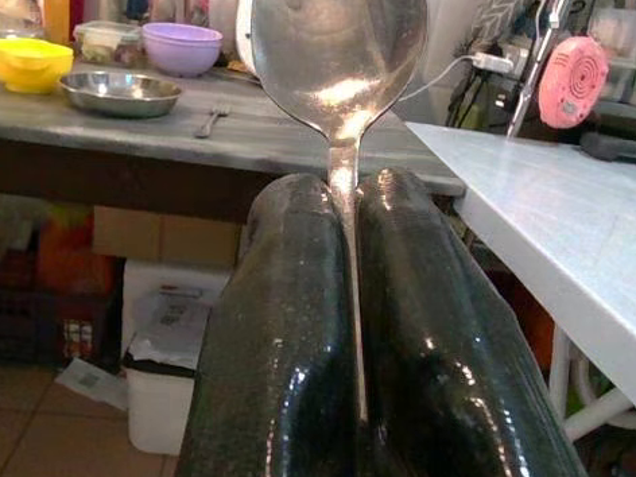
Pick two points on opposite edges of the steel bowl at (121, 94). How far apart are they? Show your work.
Actual size ≈ 12.8 cm
Endpoints: (64, 89), (175, 99)
Size in pixels = √((175 - 64)² + (99 - 89)²) = 111 px
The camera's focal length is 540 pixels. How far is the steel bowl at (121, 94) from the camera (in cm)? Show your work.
Depth = focal length · actual size / size in pixels = 540 · 12.8 / 111 = 62.3 cm
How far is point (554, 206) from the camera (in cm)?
59.1
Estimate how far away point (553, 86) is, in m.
0.855
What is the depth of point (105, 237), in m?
1.126
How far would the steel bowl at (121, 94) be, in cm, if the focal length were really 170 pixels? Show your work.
Depth = focal length · actual size / size in pixels = 170 · 12.8 / 111 = 19.6 cm
